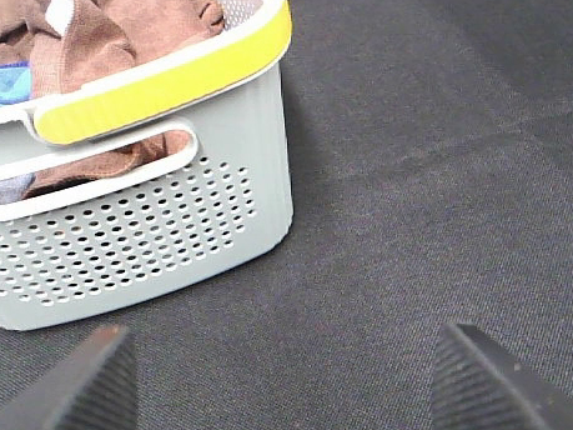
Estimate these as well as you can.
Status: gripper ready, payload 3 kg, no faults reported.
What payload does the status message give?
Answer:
3 kg
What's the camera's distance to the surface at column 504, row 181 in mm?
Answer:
It's 476 mm away.
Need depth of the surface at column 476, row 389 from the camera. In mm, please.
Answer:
The camera is 100 mm from the surface at column 476, row 389.
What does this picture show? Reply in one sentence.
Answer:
A light grey plastic basket with a yellow handle grip, holding brown and blue cloth items, sits on a dark fabric surface.
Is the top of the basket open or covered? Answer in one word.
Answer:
Open
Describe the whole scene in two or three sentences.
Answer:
A light grey basket with rows of small holes stands at the left on a dark woven surface, with brown fabric and a bit of blue inside it. Its handle has a bright yellow grip. Two dark gripper fingers show at the bottom corners, and the right side of the surface is empty.
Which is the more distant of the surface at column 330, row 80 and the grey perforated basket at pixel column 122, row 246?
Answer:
The surface at column 330, row 80 is more distant.
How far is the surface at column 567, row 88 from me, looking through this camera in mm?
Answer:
I'd estimate 536 mm.
